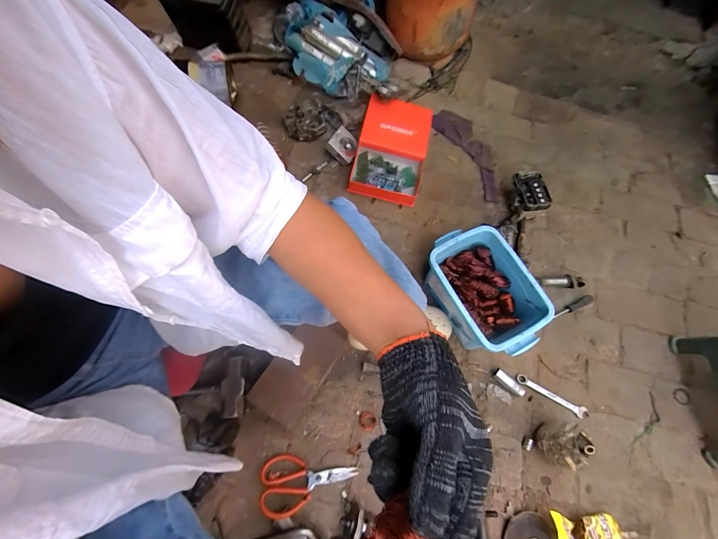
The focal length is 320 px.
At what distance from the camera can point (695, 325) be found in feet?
2.789

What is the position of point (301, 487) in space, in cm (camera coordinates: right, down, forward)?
(-11.9, 45.1, 66.3)

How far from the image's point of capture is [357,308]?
11.20 inches

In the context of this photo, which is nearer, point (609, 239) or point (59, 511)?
point (59, 511)

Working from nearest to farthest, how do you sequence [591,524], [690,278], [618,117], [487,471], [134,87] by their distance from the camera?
1. [134,87]
2. [487,471]
3. [591,524]
4. [690,278]
5. [618,117]

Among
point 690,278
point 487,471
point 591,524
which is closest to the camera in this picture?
point 487,471

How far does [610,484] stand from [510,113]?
1133 millimetres

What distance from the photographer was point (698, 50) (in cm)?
111.8

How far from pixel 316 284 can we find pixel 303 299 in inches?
4.64

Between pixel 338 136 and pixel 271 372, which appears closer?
pixel 271 372

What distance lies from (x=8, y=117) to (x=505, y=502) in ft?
2.992

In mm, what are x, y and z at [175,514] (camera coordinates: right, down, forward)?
(-222, 296, 388)

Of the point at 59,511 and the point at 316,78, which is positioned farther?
the point at 316,78

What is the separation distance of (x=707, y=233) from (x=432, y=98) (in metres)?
0.963

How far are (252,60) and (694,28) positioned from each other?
1.538 m

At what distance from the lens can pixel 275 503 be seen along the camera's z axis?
0.645m

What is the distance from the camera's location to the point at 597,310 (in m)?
0.857

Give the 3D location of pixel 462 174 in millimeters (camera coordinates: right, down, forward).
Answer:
(331, -303, 1028)

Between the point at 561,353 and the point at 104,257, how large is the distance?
944 millimetres

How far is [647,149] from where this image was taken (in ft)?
3.473

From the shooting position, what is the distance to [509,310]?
788mm

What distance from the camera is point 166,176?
22.9cm

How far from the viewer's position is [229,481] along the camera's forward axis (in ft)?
2.275
